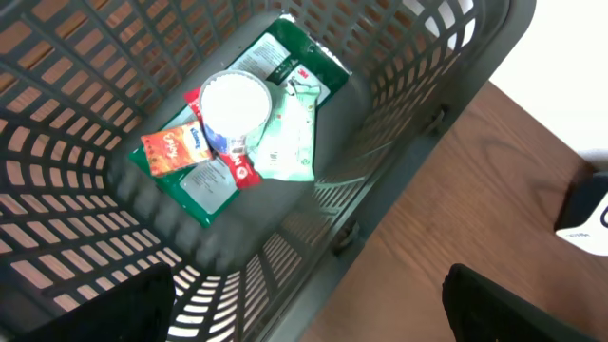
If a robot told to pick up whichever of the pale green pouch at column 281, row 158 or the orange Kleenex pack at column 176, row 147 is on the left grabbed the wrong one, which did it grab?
the pale green pouch
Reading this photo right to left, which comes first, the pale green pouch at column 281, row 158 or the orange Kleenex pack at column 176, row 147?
the pale green pouch
